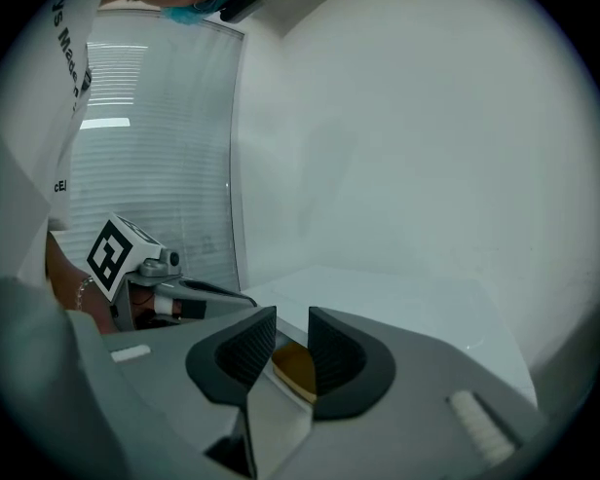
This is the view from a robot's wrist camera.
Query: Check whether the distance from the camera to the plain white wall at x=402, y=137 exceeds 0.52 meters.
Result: No.
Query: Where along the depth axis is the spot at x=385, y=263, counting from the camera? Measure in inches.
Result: 16.0 inches.
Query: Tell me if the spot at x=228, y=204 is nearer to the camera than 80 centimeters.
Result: Yes.
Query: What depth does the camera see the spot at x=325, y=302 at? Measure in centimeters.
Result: 23.2 centimeters.
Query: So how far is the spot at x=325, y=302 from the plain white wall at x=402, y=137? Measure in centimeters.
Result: 46.6 centimeters.
